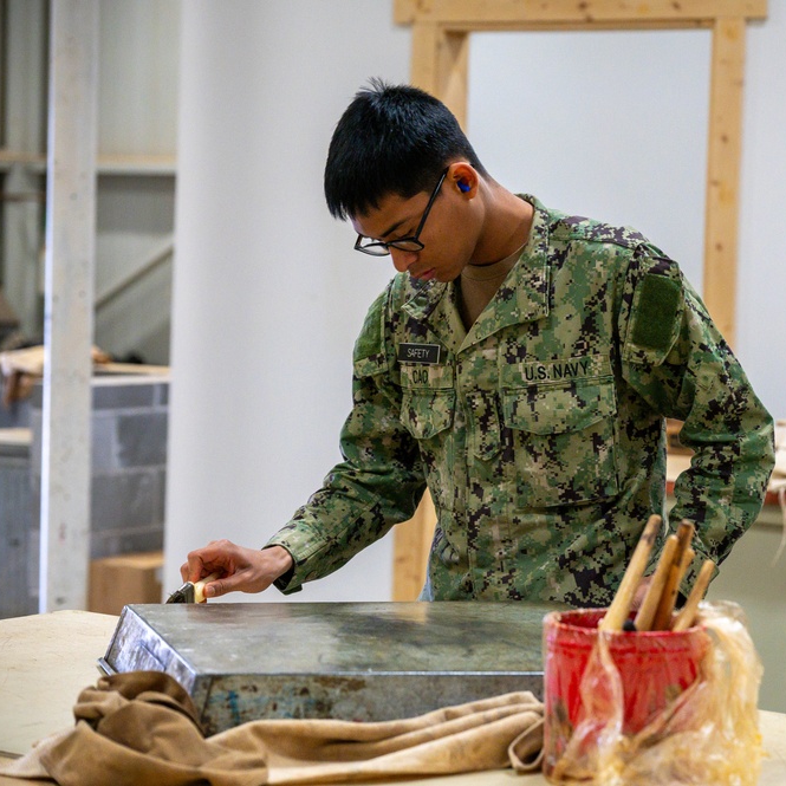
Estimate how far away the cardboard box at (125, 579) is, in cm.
535.5
